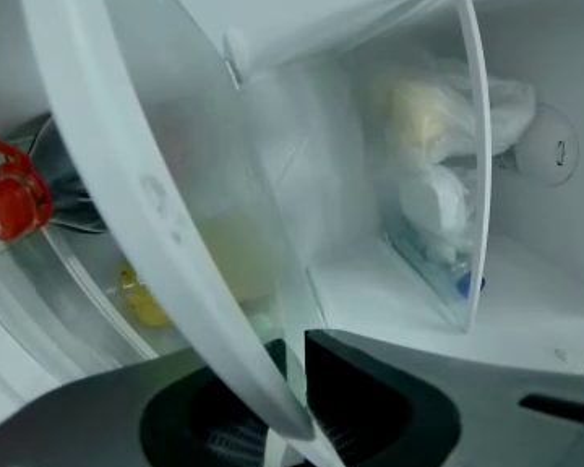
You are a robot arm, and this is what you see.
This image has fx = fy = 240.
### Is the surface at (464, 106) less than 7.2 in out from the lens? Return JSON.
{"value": false}

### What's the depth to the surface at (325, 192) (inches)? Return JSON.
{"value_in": 18.6}

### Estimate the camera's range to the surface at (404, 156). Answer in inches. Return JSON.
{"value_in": 12.9}

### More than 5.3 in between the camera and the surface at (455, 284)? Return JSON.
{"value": true}

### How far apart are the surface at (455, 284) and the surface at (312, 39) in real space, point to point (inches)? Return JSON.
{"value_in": 15.6}

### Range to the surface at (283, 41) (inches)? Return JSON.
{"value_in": 8.5}

